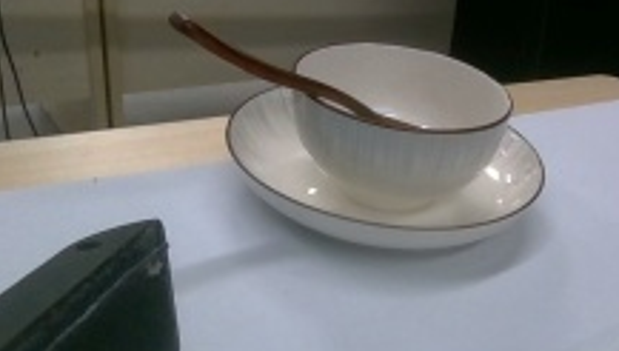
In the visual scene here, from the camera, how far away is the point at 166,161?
0.422 metres

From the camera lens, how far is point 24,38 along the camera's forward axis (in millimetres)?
1367

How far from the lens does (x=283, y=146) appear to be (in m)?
0.378

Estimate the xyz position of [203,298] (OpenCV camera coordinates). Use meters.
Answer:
(-0.044, 0.053, 0.275)

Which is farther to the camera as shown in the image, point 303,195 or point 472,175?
point 303,195

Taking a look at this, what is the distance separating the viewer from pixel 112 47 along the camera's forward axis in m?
1.485

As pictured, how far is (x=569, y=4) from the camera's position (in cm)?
152.3

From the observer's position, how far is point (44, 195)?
1.101ft

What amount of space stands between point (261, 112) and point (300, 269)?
0.403ft

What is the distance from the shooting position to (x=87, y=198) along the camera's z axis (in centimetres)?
33.7

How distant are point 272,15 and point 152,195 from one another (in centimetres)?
137.5

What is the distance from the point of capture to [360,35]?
1.831 metres

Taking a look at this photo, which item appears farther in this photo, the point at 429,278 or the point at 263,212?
the point at 263,212

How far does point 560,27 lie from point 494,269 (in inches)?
56.36

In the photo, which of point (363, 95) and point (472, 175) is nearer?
point (472, 175)

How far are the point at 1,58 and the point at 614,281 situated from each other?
133.2cm

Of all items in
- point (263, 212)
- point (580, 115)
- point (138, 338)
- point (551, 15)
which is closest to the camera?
point (138, 338)

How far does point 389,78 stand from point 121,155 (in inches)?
7.10

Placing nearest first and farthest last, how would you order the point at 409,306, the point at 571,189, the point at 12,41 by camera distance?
the point at 409,306
the point at 571,189
the point at 12,41

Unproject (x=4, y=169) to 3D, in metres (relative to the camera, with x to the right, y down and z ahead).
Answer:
(-0.176, -0.003, 0.397)

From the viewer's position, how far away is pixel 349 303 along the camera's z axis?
278mm

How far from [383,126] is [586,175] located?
21.2 cm

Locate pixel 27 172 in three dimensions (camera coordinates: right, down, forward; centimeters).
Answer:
(-16.3, -0.1, 39.5)
